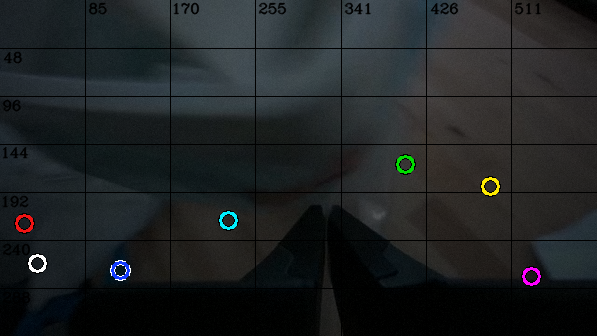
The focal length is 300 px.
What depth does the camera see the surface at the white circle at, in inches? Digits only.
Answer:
15.7
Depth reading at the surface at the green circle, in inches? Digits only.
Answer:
14.3
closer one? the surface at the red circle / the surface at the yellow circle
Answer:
surface at the yellow circle
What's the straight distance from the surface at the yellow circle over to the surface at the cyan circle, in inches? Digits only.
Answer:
12.6
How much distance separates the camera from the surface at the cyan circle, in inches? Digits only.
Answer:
15.9
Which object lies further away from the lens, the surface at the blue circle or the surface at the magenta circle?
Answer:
surface at the blue circle
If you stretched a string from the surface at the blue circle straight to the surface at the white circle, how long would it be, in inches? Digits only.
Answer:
4.5
